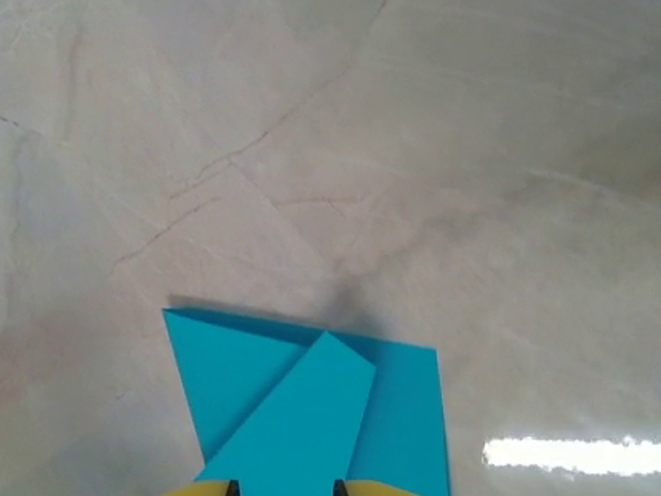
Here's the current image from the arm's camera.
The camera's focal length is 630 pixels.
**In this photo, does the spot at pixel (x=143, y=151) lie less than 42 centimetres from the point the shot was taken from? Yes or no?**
yes

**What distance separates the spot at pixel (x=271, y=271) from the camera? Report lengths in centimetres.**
16.6 centimetres

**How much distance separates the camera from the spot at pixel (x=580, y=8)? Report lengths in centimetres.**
10.4 centimetres

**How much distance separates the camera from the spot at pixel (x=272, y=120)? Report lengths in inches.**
5.8 inches

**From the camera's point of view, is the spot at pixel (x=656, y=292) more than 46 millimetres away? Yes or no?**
yes

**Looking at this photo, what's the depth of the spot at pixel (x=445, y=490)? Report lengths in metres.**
0.155 metres

